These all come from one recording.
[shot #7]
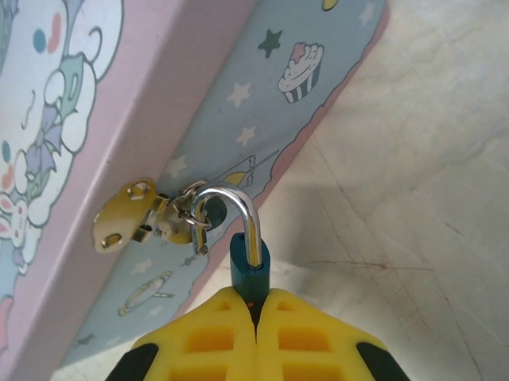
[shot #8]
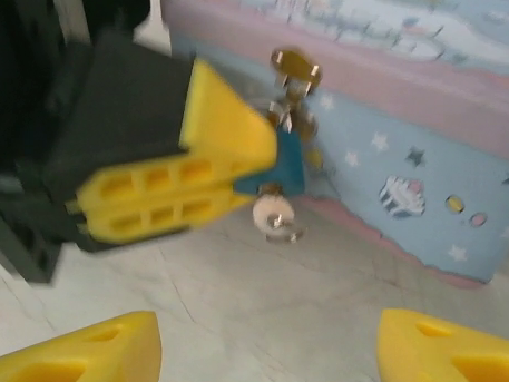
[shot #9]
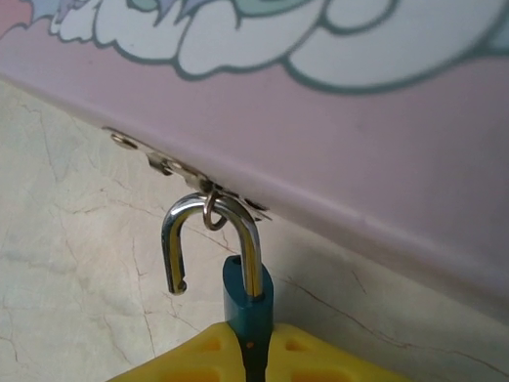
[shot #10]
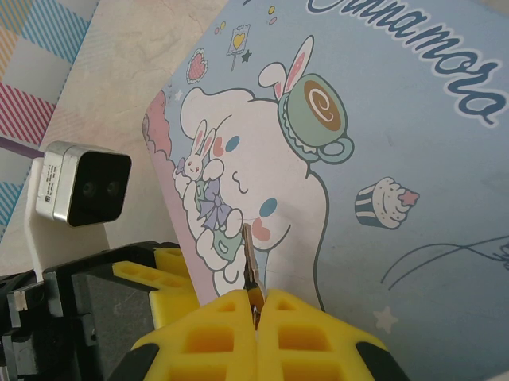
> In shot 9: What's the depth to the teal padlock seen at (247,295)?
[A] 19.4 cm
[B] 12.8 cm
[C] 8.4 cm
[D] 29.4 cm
[C]
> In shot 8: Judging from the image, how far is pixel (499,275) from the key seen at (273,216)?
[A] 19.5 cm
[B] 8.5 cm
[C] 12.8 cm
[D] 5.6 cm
[C]
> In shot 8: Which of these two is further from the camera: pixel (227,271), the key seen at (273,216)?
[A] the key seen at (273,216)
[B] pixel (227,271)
[B]
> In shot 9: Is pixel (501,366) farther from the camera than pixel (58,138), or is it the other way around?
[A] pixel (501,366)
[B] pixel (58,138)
[B]
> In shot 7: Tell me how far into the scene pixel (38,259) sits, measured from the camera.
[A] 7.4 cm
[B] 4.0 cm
[A]
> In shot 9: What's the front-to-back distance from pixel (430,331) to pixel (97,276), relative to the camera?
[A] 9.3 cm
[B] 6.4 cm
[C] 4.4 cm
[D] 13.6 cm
[B]
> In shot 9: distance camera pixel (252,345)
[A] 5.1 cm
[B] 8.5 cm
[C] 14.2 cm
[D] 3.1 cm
[B]
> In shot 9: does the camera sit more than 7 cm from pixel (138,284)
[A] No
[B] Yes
[B]
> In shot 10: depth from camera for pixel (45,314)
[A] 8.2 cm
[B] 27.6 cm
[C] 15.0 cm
[C]
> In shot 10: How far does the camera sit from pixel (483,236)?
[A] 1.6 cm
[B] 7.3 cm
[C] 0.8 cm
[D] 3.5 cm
[B]
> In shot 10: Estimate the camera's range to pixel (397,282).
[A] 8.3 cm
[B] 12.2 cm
[A]
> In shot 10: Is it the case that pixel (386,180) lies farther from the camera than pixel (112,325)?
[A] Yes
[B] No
[B]
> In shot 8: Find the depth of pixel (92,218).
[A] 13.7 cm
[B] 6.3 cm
[A]
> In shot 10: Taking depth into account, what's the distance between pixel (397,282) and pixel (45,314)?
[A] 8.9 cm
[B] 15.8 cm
[B]
